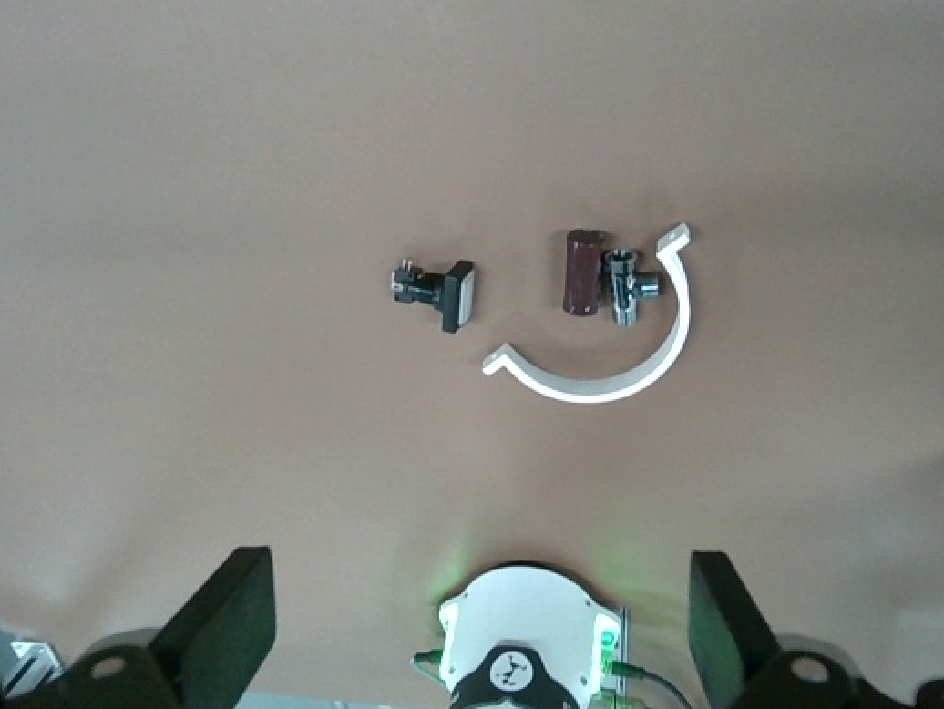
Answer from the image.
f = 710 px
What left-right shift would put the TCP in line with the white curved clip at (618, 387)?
8.6 centimetres right

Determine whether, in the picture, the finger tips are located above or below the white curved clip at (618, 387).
below

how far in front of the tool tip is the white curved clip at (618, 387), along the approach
41.4 centimetres

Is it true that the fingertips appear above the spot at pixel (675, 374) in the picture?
no

